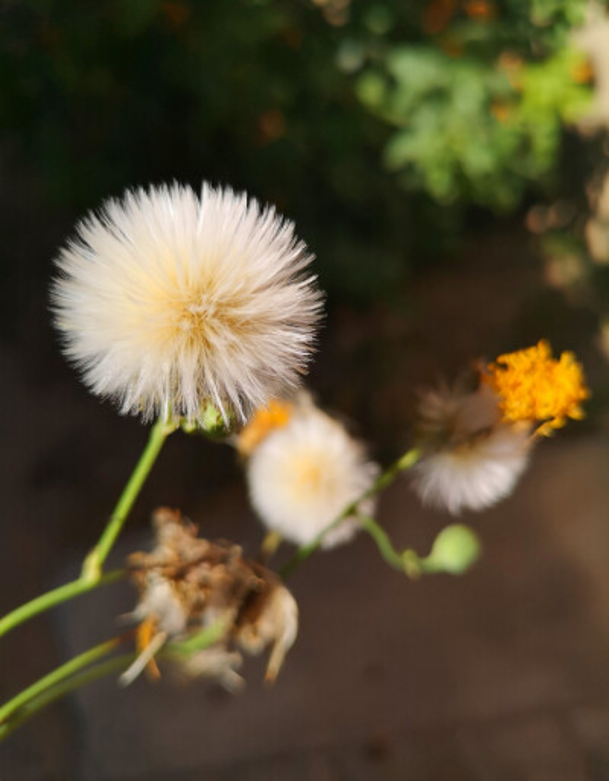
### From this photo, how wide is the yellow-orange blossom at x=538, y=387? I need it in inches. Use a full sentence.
The physical width of the yellow-orange blossom at x=538, y=387 comes out to 0.4in.

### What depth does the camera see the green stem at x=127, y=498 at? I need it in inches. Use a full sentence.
Measured from the camera, the green stem at x=127, y=498 is 4.4in away.

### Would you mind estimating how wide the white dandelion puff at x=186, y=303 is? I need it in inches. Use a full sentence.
The real width of the white dandelion puff at x=186, y=303 is roughly 1.0in.

